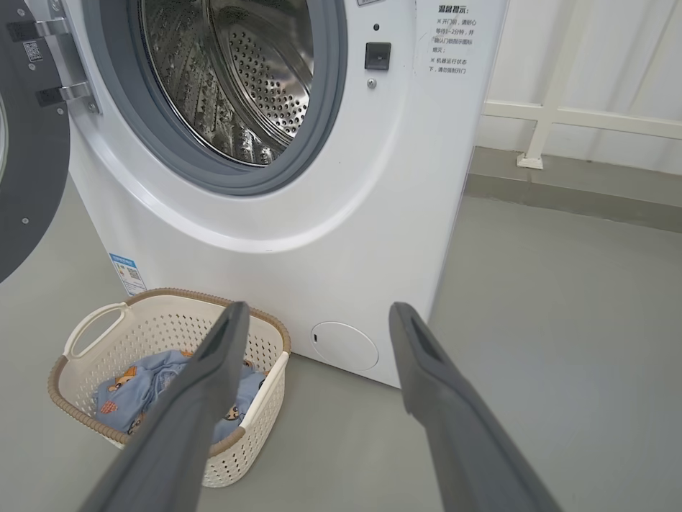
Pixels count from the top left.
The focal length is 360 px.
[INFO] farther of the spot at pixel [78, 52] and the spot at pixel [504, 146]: The spot at pixel [504, 146]
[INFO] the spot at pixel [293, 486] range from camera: 17.4 in
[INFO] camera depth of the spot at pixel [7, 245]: 16.0 in
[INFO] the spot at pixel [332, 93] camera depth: 13.2 in
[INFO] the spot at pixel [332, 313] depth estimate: 19.2 in
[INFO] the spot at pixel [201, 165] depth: 18.1 in
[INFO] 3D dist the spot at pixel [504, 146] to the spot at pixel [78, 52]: 42.9 in
